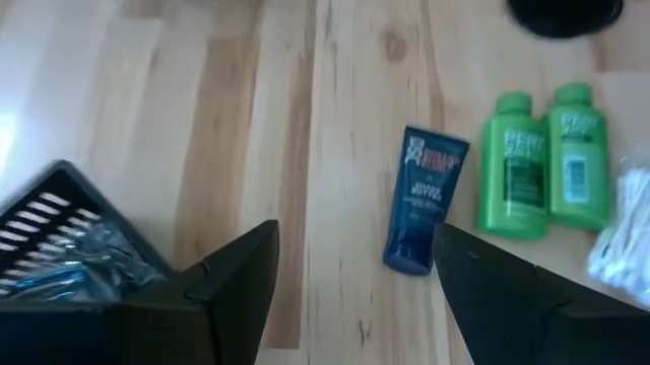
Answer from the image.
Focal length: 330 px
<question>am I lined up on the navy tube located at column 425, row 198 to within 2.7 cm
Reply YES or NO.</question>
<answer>NO</answer>
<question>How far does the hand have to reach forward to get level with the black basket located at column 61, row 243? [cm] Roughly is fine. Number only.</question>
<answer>7</answer>
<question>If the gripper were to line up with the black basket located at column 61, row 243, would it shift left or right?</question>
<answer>left</answer>
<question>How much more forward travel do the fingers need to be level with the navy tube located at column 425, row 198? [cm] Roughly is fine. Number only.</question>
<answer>9</answer>
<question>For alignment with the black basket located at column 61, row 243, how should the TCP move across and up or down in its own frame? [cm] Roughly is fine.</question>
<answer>17 left, 4 down</answer>
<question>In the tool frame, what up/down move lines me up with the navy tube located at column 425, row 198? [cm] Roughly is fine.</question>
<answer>2 down</answer>
